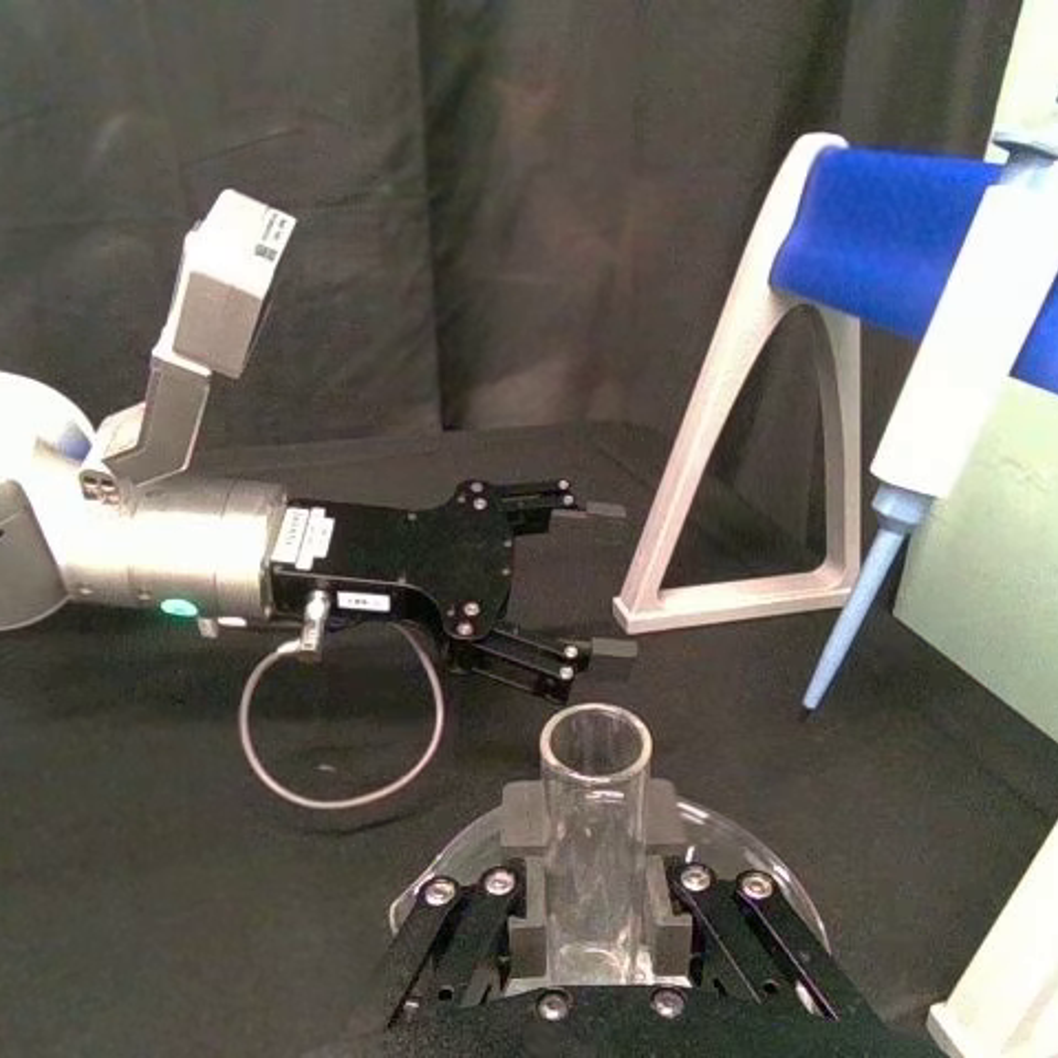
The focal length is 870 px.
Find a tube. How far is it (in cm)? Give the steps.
Location: (596, 748)
Edges: (547, 844), (644, 844)
Size in pixels = 644 - 547 = 97 px
True size: about 1.6 cm
Distance = focal length * true size / size in pixels = 870 * 1.6 / 97 = 14.4 cm
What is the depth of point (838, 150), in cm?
41.0
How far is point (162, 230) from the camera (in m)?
0.664
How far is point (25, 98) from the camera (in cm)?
60.5
